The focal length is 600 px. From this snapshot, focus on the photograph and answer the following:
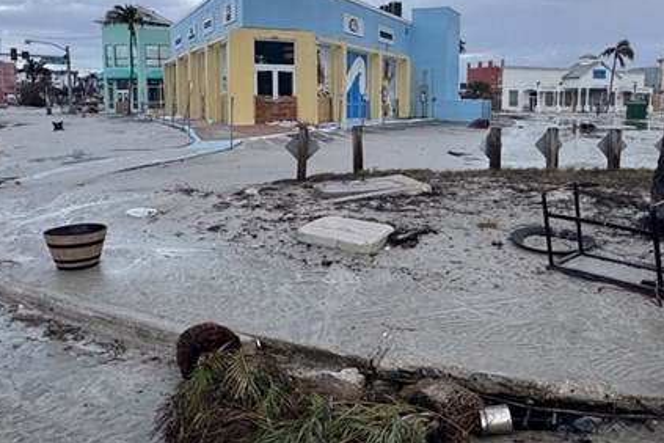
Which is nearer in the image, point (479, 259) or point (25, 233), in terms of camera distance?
point (479, 259)

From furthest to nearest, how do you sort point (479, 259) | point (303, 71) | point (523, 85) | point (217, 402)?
1. point (523, 85)
2. point (303, 71)
3. point (479, 259)
4. point (217, 402)

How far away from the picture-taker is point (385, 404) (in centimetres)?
337

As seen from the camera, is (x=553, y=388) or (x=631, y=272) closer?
(x=553, y=388)

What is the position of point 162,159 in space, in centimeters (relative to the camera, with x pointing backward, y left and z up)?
(-1546, 423, 163)

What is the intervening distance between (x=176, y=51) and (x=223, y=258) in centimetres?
3639

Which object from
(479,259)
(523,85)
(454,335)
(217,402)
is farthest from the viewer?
(523,85)

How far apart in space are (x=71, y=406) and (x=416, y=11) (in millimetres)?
40309

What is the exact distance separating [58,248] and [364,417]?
13.5 feet

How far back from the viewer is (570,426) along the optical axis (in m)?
3.41

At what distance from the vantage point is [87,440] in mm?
3450

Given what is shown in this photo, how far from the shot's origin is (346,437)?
2.97m

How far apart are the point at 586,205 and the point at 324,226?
4.28 metres

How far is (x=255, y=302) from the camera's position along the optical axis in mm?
5219

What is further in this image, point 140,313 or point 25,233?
point 25,233

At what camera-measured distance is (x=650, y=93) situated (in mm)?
65510

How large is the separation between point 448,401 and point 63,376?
2.56 metres

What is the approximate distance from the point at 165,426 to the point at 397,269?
121 inches

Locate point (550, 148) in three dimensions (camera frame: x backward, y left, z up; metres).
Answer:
(-12.08, -4.53, 1.53)

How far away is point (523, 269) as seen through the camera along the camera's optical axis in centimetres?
595

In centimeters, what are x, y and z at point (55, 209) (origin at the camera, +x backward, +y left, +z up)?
(-955, 420, 23)

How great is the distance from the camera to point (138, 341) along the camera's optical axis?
15.6 ft

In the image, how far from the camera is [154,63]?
2107 inches
